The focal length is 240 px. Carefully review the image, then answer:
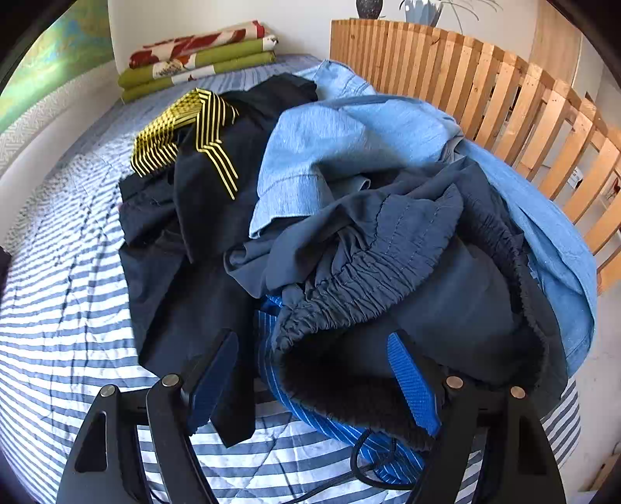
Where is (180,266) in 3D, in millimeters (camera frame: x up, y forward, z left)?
(2, 207, 126)

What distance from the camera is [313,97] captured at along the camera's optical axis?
1.087ft

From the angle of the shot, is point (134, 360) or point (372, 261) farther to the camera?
point (134, 360)

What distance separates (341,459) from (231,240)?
21.9cm

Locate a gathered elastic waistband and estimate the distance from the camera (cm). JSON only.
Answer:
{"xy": [361, 271], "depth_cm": 13.6}

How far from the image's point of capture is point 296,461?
14.5 centimetres

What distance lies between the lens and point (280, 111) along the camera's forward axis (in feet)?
0.916

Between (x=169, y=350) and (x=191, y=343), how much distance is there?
0.088 ft

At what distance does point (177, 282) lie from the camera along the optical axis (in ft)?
0.677

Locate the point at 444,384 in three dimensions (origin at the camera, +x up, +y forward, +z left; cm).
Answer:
(-3.9, 6.4, -4.5)

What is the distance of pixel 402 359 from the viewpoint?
0.287 ft

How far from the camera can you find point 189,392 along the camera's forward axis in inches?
2.39

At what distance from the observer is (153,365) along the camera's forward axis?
178 mm

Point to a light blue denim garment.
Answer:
(349,147)

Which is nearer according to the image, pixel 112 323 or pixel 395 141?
pixel 112 323

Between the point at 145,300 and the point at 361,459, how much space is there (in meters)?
0.246

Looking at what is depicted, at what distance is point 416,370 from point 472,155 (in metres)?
0.350

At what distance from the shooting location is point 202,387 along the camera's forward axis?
6.6cm

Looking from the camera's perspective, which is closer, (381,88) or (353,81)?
(353,81)
